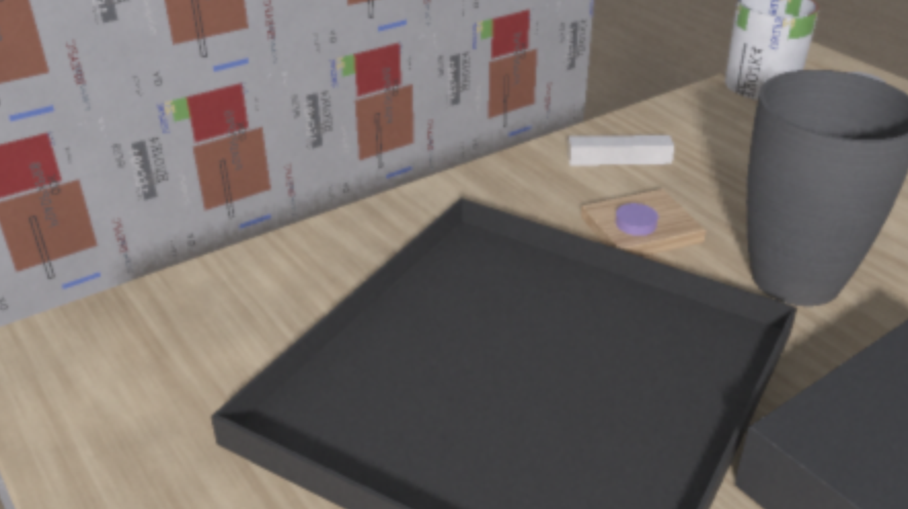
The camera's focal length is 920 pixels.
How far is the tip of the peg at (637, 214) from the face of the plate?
6 mm

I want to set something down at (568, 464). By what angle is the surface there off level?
0°

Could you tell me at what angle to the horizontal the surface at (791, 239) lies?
81°

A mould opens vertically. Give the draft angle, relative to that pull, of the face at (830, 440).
90°

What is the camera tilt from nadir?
54°

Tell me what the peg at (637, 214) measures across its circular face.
26 mm

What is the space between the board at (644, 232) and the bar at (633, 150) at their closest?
49 mm

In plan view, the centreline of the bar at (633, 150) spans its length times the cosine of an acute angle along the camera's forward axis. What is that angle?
88°

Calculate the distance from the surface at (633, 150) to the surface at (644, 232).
103 mm

